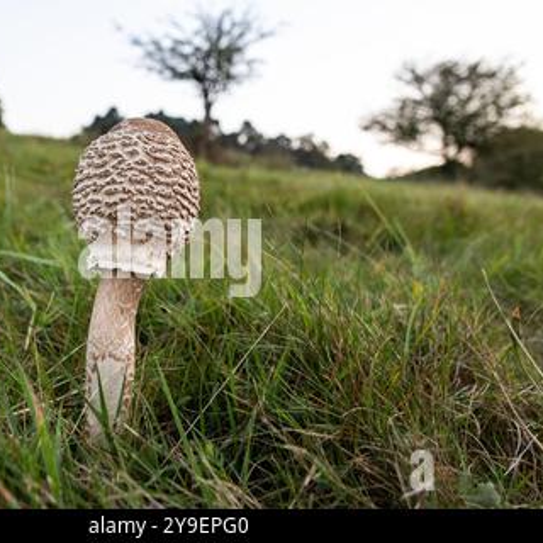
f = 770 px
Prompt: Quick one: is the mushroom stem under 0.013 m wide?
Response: Nope.

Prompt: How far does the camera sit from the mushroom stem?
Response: It's roughly 0.398 m from the lens.

